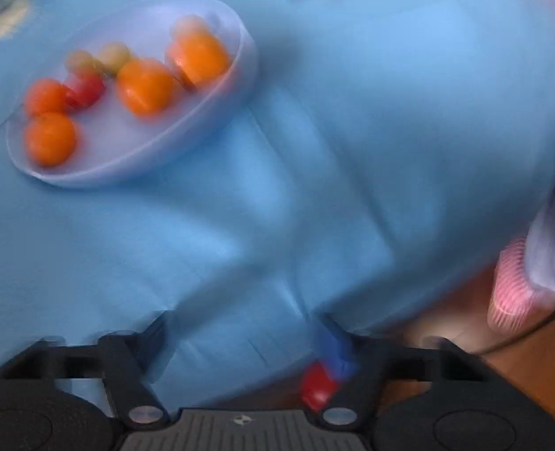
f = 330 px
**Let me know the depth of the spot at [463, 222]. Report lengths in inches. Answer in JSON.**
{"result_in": 6.6}

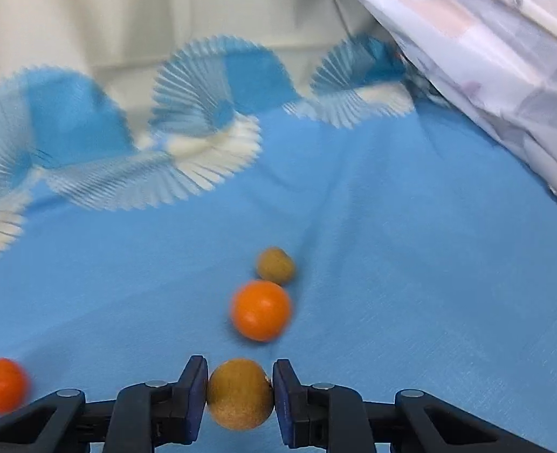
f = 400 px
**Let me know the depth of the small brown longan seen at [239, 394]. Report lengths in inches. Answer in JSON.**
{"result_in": 4.5}

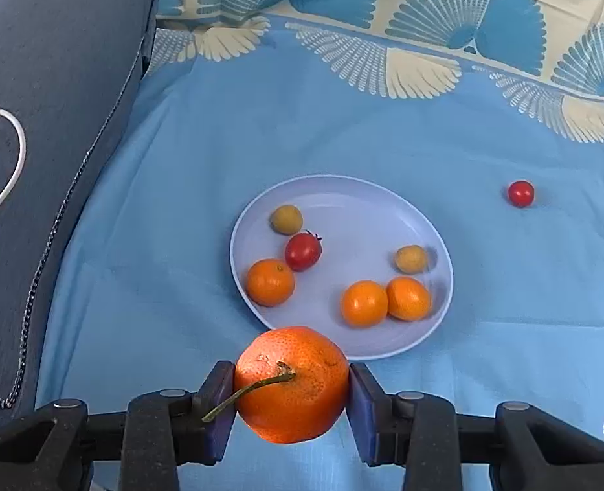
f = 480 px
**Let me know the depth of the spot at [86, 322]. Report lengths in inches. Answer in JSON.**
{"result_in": 13.6}

